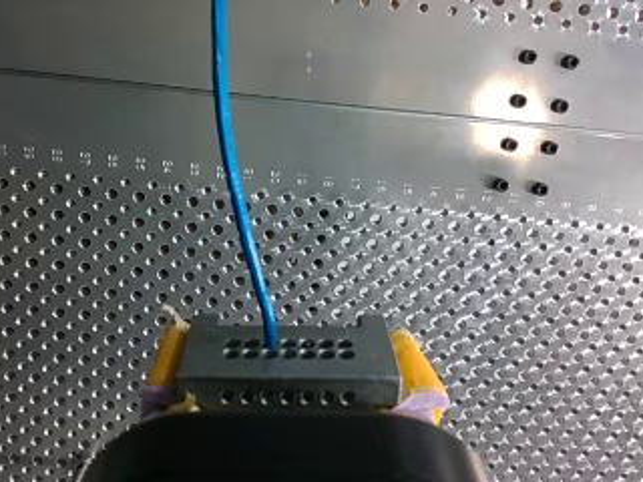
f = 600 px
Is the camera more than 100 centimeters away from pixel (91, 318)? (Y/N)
N.
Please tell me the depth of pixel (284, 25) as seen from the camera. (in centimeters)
Looks like 41.9 centimeters.
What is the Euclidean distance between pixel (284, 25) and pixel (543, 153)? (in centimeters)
It comes to 20.9 centimeters.
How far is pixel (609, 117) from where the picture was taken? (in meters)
0.454 meters or so.
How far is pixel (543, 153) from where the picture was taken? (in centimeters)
Roughly 45.7 centimeters from the viewpoint.
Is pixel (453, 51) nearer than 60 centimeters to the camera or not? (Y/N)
Y.
